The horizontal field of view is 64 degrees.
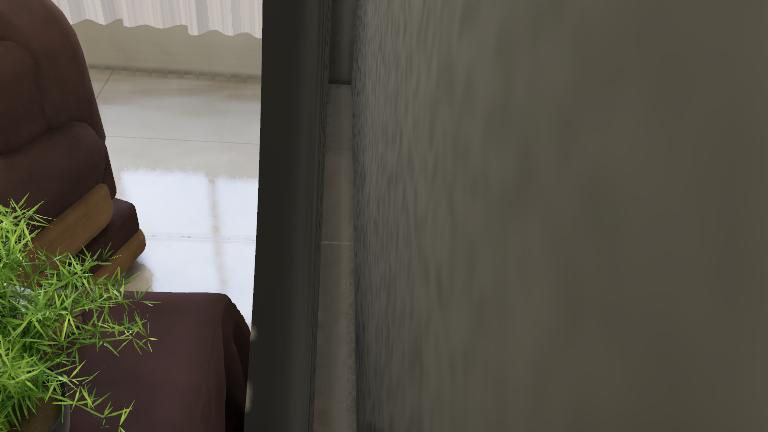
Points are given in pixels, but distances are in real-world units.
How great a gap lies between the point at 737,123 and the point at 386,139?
1.044 m

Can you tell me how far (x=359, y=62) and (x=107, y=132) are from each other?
1162 millimetres

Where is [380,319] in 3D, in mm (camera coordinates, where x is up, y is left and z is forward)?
(-199, 7, 1176)

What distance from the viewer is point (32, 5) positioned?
1.529 m

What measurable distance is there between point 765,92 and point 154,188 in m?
2.470

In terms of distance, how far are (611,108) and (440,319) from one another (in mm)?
373

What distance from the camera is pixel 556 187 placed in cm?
31.3

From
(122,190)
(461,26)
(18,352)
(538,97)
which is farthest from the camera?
(122,190)

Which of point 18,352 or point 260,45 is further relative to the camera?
point 260,45

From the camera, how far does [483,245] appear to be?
0.449m

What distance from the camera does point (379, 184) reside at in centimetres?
132.1

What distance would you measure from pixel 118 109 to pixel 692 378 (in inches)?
117.74

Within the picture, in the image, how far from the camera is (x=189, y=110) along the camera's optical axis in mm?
2872

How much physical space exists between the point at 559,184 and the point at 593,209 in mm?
42

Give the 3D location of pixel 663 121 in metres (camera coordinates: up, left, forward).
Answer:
(0.033, -0.099, 0.216)

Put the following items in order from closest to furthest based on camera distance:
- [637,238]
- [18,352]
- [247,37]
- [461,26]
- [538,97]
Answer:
[637,238]
[538,97]
[461,26]
[18,352]
[247,37]

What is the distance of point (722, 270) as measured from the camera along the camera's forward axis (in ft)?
0.593

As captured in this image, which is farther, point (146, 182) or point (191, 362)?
point (146, 182)

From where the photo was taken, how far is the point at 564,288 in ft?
0.975

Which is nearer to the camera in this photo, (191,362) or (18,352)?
(18,352)

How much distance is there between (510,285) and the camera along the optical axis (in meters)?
0.382

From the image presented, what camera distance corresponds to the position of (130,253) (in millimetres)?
1995

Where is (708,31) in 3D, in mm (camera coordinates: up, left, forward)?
(58, -102, 192)
